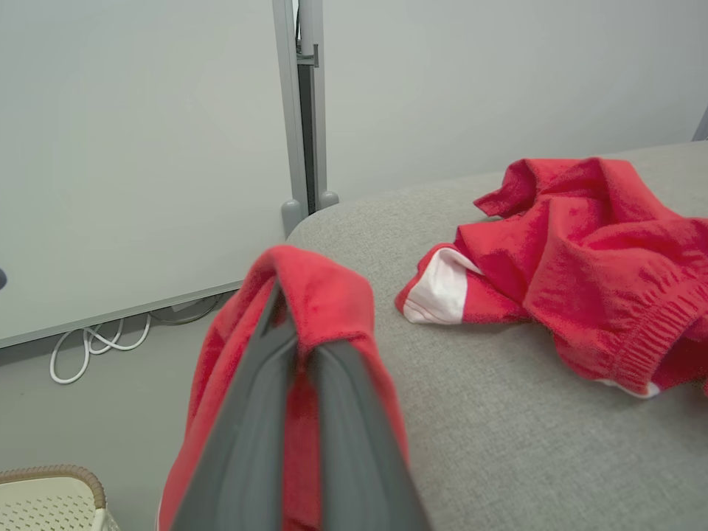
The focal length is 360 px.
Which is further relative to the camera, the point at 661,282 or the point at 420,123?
the point at 420,123

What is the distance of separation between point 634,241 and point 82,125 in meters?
0.64

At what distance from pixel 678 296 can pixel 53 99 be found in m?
0.68

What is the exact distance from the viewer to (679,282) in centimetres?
18.8

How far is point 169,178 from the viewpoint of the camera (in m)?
0.57

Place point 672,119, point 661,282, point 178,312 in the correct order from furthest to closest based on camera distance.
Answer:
point 672,119 > point 178,312 > point 661,282

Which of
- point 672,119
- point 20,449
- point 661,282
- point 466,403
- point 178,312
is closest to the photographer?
point 661,282

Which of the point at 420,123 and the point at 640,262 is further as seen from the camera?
the point at 420,123

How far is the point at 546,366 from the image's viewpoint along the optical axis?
224 millimetres

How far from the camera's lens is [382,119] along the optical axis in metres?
0.67

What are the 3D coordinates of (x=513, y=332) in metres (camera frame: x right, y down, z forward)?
(0.101, 0.043, 0.244)

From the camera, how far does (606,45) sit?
0.78 meters

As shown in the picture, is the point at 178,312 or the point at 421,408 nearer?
the point at 421,408

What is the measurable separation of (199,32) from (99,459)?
661 millimetres

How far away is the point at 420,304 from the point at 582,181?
0.477ft

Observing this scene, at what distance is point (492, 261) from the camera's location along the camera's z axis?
0.823 feet

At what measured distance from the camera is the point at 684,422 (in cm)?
19.4

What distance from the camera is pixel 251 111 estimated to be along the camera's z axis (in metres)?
0.57

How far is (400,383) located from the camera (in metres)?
0.23

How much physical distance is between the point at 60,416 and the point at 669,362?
0.79 meters

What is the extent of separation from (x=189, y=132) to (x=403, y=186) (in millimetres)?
434

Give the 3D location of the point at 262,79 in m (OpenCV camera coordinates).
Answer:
(-0.145, -0.295, 0.552)

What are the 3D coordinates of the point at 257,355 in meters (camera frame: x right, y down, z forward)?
(-0.019, 0.018, 0.071)
